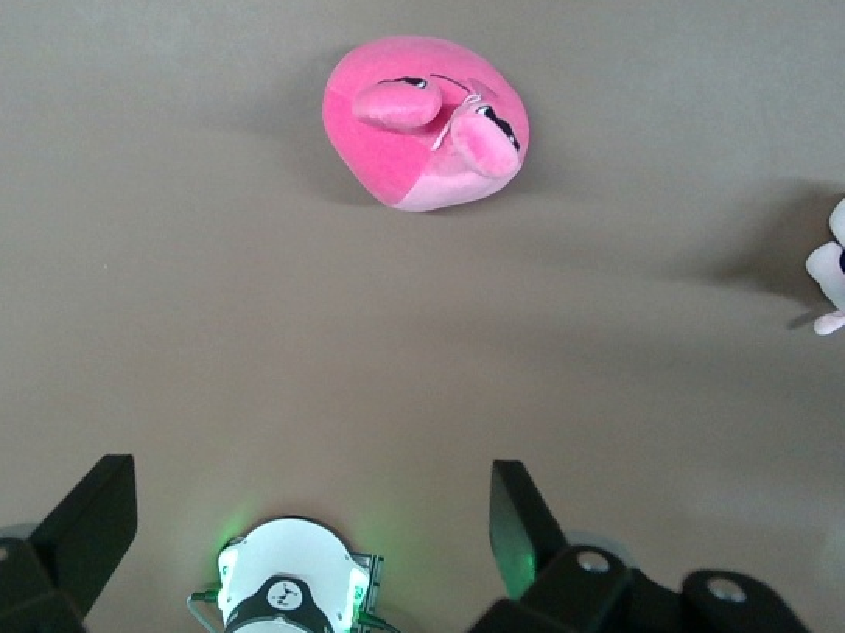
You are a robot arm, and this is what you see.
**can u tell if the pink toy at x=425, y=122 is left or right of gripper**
Right, I think.

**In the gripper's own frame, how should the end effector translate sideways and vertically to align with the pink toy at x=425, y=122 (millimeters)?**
Go 60 mm right and 140 mm up.

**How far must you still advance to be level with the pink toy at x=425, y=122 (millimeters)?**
Around 256 mm to go.

